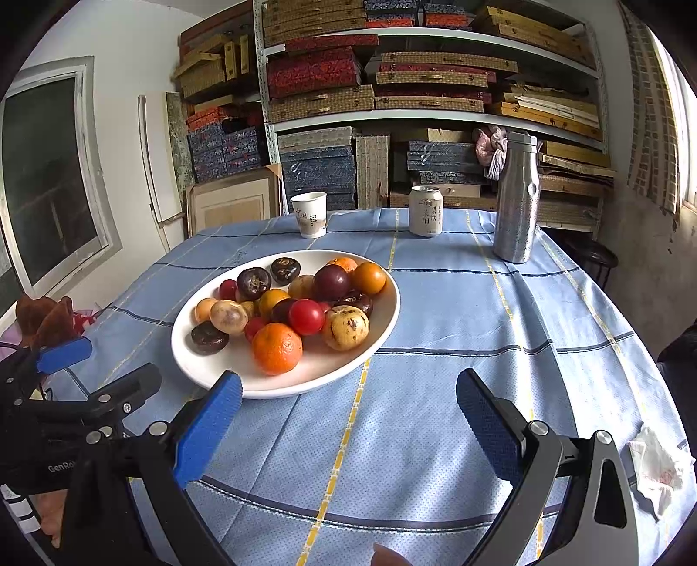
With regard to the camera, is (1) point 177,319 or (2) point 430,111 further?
(2) point 430,111

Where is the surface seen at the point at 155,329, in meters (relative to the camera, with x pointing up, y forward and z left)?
(-0.048, 0.313, 0.282)

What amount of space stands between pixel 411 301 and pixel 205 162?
1651 mm

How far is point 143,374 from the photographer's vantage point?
11.1cm

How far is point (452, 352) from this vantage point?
0.24m

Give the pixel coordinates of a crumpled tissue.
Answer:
(657,470)

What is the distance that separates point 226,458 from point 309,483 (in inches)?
2.74

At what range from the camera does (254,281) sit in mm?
290

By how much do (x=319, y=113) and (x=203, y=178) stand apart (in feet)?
2.84

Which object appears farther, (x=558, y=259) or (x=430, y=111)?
(x=430, y=111)

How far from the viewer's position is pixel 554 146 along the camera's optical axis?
87.2cm

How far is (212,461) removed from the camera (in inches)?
6.41

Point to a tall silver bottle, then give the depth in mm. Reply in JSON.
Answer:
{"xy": [517, 198], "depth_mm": 332}

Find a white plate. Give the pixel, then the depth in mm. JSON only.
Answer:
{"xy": [210, 366], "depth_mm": 235}

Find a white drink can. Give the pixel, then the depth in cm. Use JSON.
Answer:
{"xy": [425, 210], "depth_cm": 45.0}

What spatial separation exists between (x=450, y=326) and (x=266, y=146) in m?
1.42

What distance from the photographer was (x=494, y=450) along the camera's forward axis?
72 mm

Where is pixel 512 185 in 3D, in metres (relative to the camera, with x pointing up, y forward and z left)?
(0.171, 0.330, -0.247)

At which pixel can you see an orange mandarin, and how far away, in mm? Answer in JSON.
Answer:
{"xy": [277, 348], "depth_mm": 211}

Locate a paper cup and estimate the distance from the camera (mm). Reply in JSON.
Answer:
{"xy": [308, 214], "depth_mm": 497}

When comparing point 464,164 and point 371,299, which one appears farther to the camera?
point 464,164

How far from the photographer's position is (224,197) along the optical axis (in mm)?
1298

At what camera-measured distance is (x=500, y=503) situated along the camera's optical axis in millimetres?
115
